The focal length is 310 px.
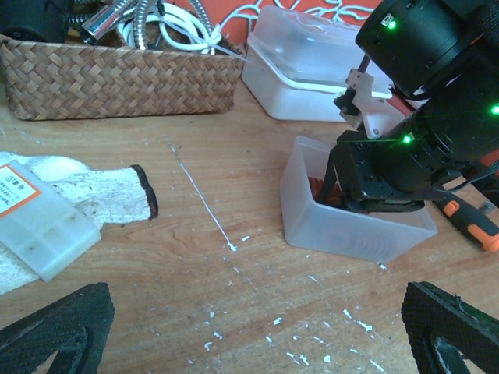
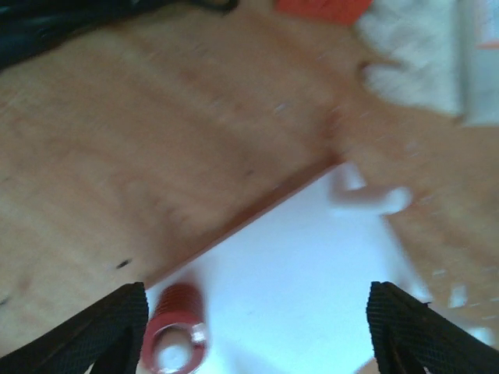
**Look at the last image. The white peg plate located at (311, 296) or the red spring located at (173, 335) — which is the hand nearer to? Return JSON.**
{"value": "red spring"}

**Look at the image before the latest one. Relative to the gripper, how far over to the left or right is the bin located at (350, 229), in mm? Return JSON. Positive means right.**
{"right_mm": 90}

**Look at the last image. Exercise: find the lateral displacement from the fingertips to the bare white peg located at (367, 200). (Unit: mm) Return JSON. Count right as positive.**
{"right_mm": 57}

